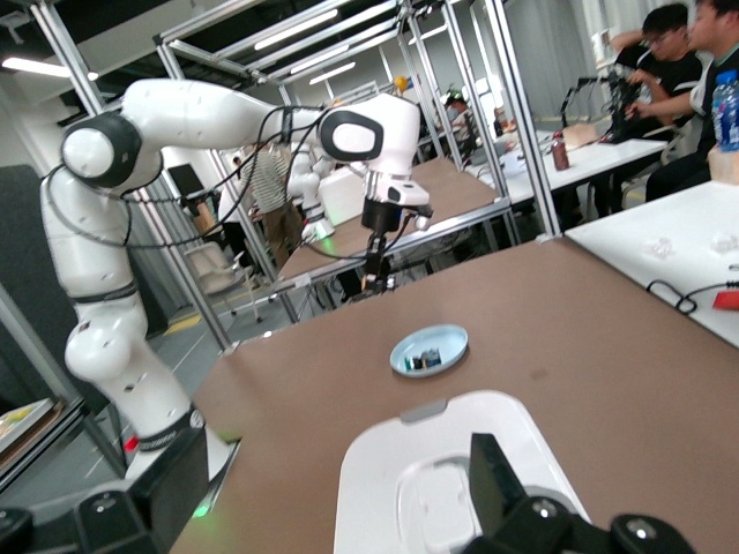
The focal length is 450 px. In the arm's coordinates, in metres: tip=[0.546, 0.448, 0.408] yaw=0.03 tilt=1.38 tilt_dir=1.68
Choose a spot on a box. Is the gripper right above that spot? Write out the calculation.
Box: at (427, 463)
Going straight down, the gripper lands: below the image
Offset right in the image ≈ -0.023 m
Offset up in the image ≈ 0.274 m
Image right, in the arm's axes = (cos(yaw), sin(yaw)) = (cos(0.03), sin(0.03)) = (1.000, 0.030)
Image up, in the arm's axes = (-sin(yaw), cos(yaw)) = (-0.030, 1.000)
Move = offset right × image right + offset up × image up = -0.023 × (1.000, 0.030) + 0.274 × (-0.030, 1.000) = (-0.031, 0.273) m
Target = tip + move = (0.546, 0.448) + (-0.031, 0.273) = (0.515, 0.721) m
Length of the move = √((-0.031)² + 0.273²) = 0.275 m
Lined up (within 0.02 m)? 0.275 ≥ 0.02, so no
